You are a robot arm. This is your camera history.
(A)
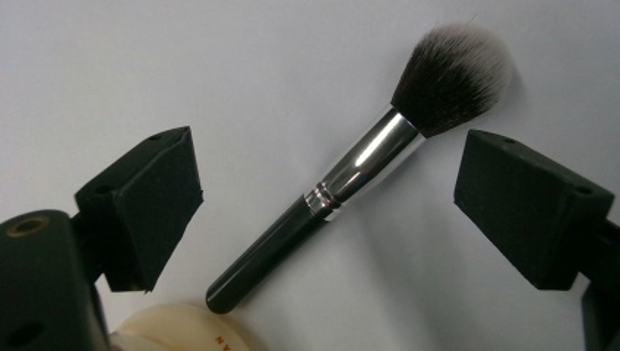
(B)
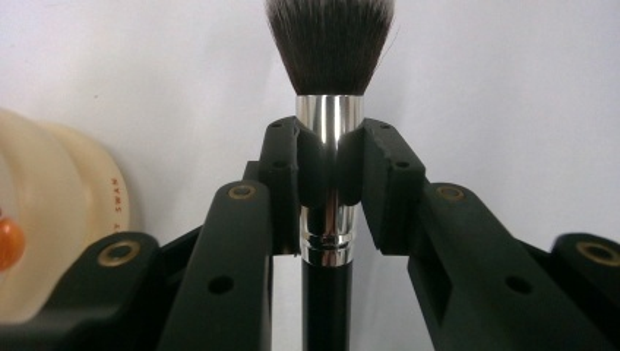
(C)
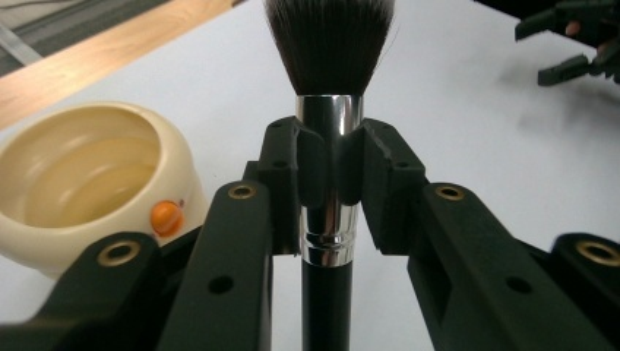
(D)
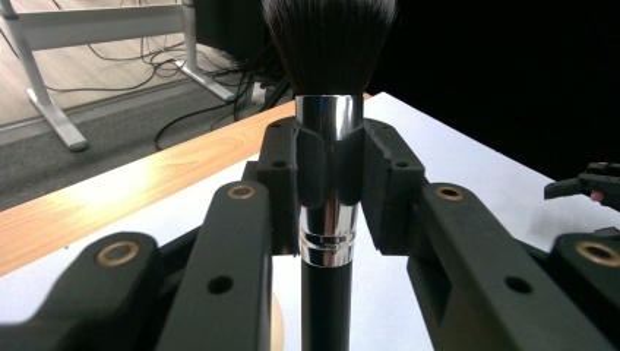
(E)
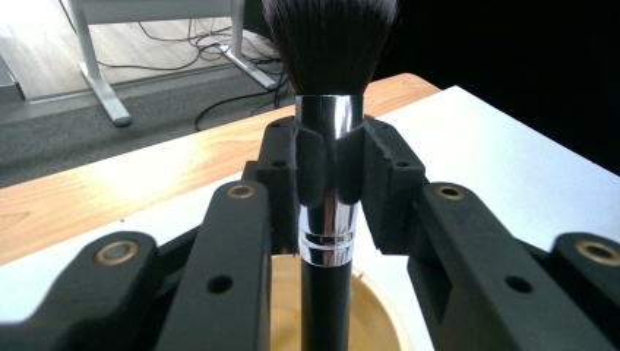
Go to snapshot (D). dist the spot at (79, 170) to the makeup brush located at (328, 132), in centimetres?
Around 140.9 centimetres.
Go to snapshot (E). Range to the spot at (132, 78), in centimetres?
Around 155.5 centimetres.
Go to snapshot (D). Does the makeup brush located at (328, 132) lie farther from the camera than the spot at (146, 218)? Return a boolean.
False
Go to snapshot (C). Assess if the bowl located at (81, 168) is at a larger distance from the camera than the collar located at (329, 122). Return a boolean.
True
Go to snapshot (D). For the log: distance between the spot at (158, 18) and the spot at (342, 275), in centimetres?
Around 182.5 centimetres.
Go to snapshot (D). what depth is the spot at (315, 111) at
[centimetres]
Around 9.7 centimetres.
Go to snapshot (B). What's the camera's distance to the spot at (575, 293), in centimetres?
Around 6.1 centimetres.
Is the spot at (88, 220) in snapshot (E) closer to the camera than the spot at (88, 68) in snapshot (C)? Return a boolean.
True
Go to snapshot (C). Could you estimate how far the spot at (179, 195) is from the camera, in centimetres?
Around 17.1 centimetres.
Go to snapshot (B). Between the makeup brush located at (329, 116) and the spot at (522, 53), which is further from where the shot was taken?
The spot at (522, 53).
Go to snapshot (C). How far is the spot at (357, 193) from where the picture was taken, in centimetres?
Around 10.4 centimetres.
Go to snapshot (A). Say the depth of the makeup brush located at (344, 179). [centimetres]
Around 12.7 centimetres.
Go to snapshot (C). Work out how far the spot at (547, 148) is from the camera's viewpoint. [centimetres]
Around 34.7 centimetres.
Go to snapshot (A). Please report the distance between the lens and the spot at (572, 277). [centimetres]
Around 6.7 centimetres.
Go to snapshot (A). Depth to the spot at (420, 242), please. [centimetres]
Around 13.3 centimetres.
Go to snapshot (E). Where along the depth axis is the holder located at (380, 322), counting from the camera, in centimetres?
Around 14.3 centimetres.
